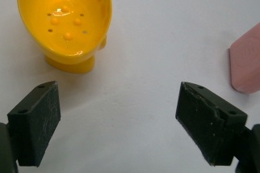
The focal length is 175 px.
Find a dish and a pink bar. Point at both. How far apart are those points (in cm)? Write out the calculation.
Dish: pixel (66, 32), depth ≈ 15.8 cm
Pink bar: pixel (254, 56), depth ≈ 18.8 cm
Gap across the image ≈ 19.7 cm
Depth gap = 18.8 - 15.8 = 3.0 cm
Straight-line distance = √(gap across the image² + depth gap²) = √(19.7² + 3.0²) = 19.9 cm
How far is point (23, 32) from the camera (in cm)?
18.0
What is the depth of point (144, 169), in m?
0.146
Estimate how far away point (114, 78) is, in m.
0.179
